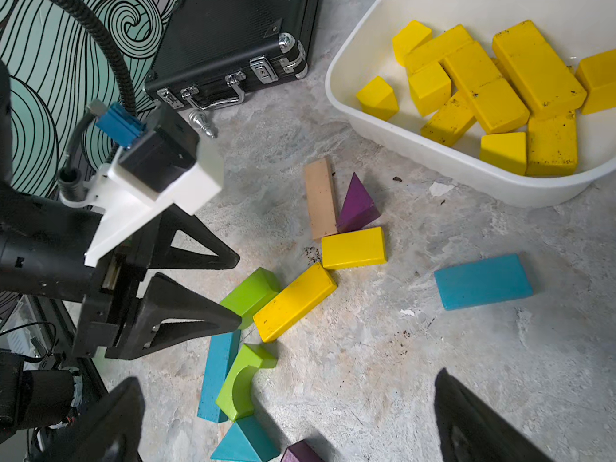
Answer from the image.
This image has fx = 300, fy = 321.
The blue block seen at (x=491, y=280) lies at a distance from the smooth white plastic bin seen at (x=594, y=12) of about 21.1 cm.
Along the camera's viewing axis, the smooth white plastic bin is 23.2 cm out.
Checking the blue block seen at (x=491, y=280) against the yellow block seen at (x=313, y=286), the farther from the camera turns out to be the yellow block.
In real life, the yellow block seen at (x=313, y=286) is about 9.1 cm long.
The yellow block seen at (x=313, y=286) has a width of 3.2 cm.
